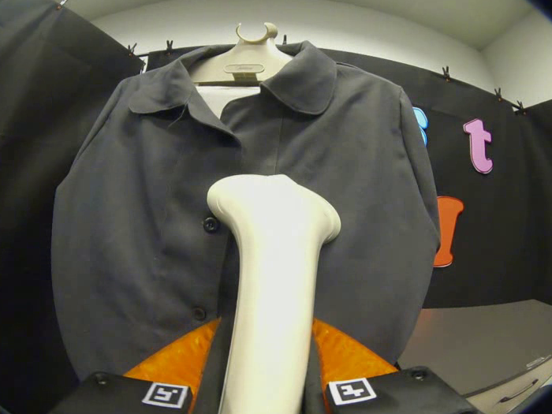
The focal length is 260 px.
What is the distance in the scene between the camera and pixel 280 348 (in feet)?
0.302

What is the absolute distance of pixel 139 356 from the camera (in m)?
0.218

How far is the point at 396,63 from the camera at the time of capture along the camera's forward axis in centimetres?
102.2

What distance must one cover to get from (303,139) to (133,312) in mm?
276

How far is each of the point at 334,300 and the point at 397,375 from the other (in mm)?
163

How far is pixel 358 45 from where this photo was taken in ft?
4.310

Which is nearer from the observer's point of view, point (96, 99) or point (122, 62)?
point (96, 99)

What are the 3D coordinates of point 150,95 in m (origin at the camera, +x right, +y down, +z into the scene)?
(-0.159, -0.168, 0.276)

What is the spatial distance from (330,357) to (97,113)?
1.193 m

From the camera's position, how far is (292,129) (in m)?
0.255

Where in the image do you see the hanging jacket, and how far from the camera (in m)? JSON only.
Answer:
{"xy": [143, 236], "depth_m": 0.243}

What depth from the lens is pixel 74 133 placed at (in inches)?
27.66

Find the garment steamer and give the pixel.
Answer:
[270, 299]

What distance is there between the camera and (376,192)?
24.4 cm

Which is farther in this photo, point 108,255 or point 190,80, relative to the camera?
point 190,80

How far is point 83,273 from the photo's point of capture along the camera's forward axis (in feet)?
0.742

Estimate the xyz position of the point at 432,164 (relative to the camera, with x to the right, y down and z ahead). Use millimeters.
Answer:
(665, -211, 941)

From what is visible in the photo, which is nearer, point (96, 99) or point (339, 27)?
point (96, 99)

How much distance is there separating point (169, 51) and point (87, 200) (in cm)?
138.7
